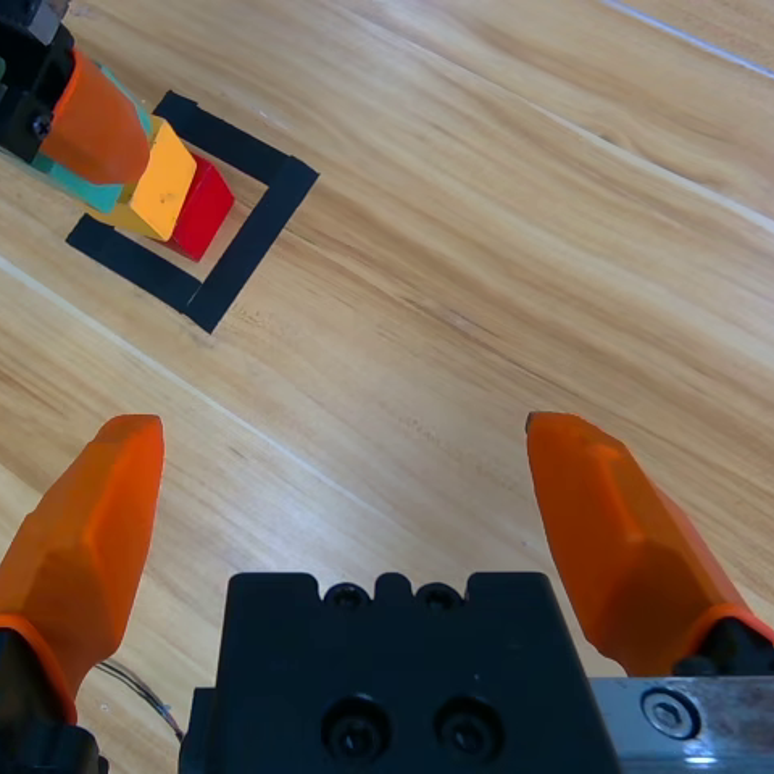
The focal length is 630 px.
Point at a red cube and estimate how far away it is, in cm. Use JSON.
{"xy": [212, 200], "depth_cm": 31.4}
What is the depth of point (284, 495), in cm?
31.3
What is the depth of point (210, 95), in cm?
34.8
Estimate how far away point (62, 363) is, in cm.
33.8
